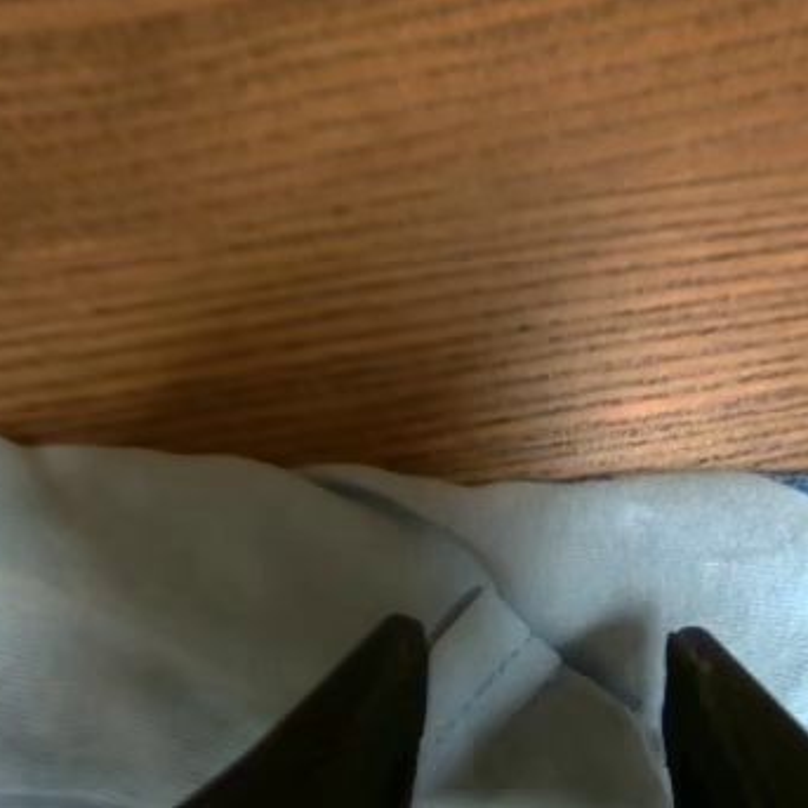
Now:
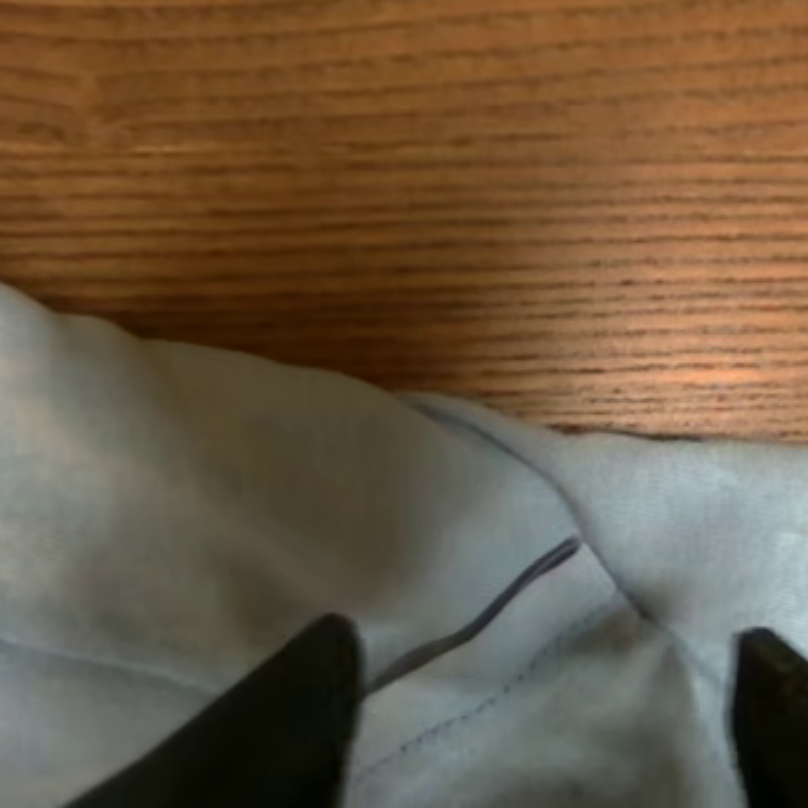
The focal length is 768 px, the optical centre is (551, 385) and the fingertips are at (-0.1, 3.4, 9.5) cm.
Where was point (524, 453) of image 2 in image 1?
[427, 513]
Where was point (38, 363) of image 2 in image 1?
out of view
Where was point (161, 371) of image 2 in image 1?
[46, 477]
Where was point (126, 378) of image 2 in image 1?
[9, 489]
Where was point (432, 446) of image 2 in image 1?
[330, 518]
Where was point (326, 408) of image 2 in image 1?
[221, 495]
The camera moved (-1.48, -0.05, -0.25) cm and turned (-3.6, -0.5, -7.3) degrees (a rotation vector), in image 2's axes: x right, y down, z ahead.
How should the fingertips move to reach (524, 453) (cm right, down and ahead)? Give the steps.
In image 1: (427, 513)
Lens distortion: small
With the camera's turn undone = (427, 513) rotated by (3.6, 0.5, 7.3) degrees = (423, 448)
Disparity in x = 423 - 524 = -101 px
Pixels from centre = 423 - 551 = -128 px
Depth = (focal length × move right - pixels from centre × move ahead) / disparity = (768 × (-1.48) - (-128) × (-0.25)) / (-101) = (-1136.64 - 32) / (-101) = -1168.64 / (-101) = 11.6 cm
Right of the camera = (x - centre x) × depth / focal length = (524 - 551) × 11.6 / 768 = -0.4 cm
Down from the camera = (y - centre y) × depth / focal length = (453 - 385) × 11.6 / 768 = 1.0 cm
From the fingertips = (right, down, depth) - fingertips = (-0.4, 1.0, 11.6) - (-0.1, 3.4, 9.5) = (-0.3, -2.4, 2.1) cm
If I closed now, would that point be between the fingertips? no
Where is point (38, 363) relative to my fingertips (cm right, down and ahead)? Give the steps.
In image 1: out of view, so can't triangulate
Depth ≈ 11.1 cm
Right of the camera = (x - centre x) × depth / focal length = (38 - 551) × 11.1 / 768 = -7.4 cm
Down from the camera = (y - centre y) × depth / focal length = (363 - 385) × 11.1 / 768 = -0.3 cm
From the fingertips = (right, down, depth) - fingertips = (-7.4, -0.3, 11.1) - (-0.1, 3.4, 9.5) = (-7.3, -3.7, 1.6) cm
If I closed now, would that point be between the fingertips? no
